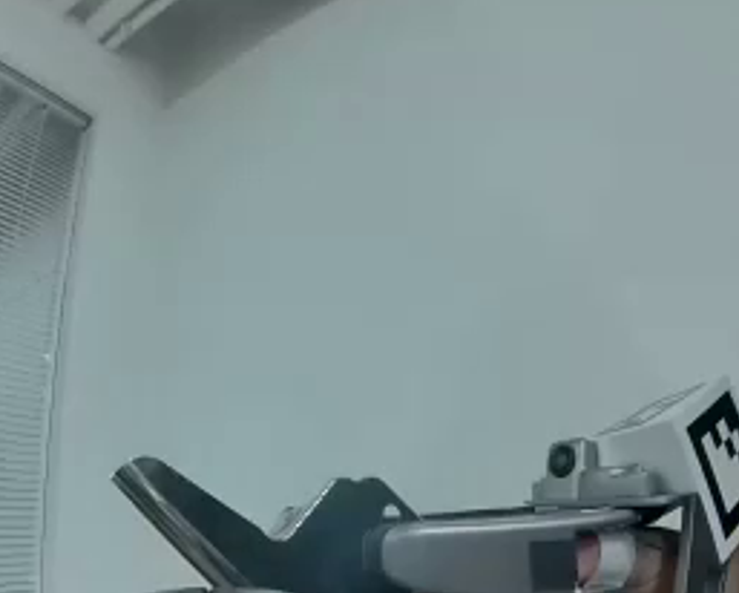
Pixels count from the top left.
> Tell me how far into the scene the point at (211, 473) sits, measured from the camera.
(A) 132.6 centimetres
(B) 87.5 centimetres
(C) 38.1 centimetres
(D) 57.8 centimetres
(B) 87.5 centimetres
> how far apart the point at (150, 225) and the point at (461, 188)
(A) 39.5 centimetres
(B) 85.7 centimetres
(B) 85.7 centimetres
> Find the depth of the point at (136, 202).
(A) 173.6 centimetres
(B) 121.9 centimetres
(B) 121.9 centimetres
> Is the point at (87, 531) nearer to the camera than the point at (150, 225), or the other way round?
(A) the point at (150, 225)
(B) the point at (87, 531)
(B) the point at (87, 531)
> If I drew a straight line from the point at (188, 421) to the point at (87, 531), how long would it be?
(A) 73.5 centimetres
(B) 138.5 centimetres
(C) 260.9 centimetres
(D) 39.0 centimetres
(D) 39.0 centimetres
